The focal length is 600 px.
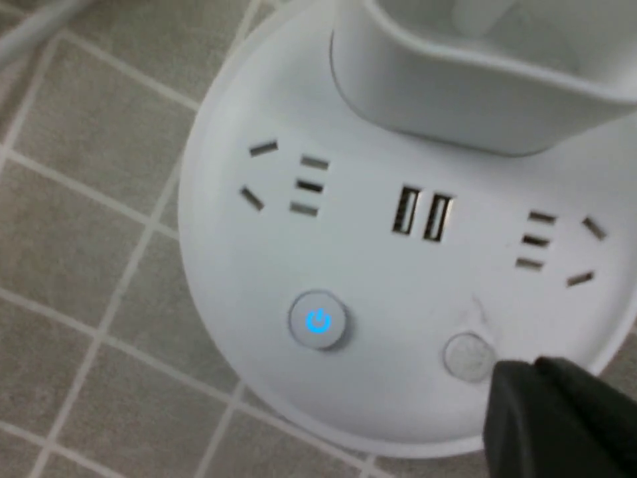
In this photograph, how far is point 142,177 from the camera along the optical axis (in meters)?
0.190

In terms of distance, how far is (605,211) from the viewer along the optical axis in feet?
0.560

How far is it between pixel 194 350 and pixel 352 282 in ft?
0.201

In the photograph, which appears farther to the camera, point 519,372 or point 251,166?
point 251,166

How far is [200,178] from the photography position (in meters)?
0.166

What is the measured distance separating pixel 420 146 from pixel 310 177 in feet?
0.102

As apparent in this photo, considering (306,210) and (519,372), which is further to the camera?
(306,210)

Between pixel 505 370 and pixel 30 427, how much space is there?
15.1 centimetres

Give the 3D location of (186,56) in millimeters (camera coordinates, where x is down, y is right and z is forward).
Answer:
(-57, -41, 188)

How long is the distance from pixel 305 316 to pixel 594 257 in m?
0.082

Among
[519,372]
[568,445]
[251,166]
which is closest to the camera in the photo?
[568,445]

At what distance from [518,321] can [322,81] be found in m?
0.086

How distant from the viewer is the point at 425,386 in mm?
170

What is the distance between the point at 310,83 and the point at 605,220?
9.0 centimetres

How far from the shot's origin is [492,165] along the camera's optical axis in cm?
16.9

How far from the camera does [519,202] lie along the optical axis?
0.169 m

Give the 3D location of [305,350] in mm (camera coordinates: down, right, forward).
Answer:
(31, -4, 168)

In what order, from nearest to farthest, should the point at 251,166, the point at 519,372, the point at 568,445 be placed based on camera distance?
the point at 568,445 < the point at 519,372 < the point at 251,166

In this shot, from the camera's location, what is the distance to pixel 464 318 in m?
0.168

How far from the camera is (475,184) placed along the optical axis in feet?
0.552

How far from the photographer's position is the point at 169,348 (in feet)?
0.631

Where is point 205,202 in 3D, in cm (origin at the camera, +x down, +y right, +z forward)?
(-1.0, -3.1, 16.5)

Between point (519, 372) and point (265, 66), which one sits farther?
point (265, 66)
